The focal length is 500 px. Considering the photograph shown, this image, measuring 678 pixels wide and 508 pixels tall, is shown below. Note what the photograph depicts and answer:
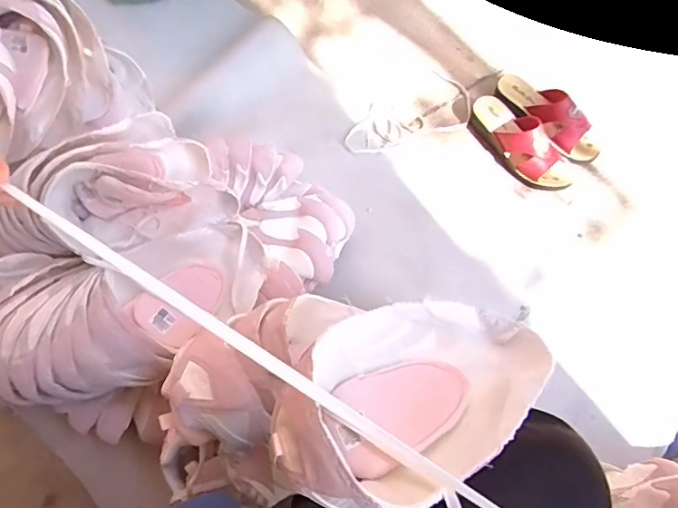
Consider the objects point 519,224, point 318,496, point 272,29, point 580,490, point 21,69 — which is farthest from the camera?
point 272,29

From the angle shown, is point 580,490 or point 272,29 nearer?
point 580,490

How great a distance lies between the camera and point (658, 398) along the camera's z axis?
2.639 feet

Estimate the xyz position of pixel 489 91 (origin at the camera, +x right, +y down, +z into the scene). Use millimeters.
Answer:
(295, -319, 987)

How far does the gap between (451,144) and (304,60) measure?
333 mm

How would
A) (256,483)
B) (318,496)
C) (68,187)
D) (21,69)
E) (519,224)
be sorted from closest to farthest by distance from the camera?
(318,496) → (256,483) → (68,187) → (21,69) → (519,224)

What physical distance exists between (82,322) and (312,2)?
843mm

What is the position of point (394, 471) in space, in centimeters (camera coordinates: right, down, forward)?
(4.0, 15.7, 36.5)

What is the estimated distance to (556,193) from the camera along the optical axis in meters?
0.901

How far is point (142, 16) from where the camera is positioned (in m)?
1.065

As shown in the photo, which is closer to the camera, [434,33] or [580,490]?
[580,490]

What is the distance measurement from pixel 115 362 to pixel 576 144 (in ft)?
2.708

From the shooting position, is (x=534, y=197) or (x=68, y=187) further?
(x=534, y=197)

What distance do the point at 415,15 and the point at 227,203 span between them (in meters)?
0.684

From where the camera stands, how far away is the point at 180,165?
0.659 meters

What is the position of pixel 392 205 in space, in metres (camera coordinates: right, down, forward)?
(0.095, -0.086, 0.889)

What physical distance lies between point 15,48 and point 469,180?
734 mm

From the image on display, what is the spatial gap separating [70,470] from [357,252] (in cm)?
54.2

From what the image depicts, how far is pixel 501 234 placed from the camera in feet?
2.794

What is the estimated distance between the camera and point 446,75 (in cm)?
101.4

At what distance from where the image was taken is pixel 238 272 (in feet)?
2.090

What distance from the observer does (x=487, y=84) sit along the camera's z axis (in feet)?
3.250

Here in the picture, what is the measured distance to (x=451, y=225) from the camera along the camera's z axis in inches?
33.87
